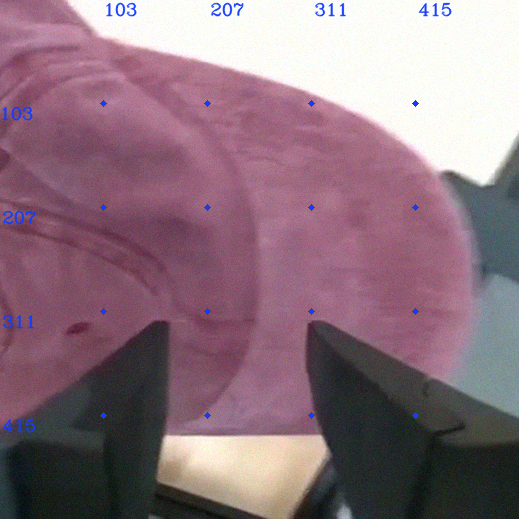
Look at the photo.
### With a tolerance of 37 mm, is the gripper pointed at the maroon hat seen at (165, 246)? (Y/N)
Y

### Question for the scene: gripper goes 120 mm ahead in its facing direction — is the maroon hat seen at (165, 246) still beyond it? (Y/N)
N

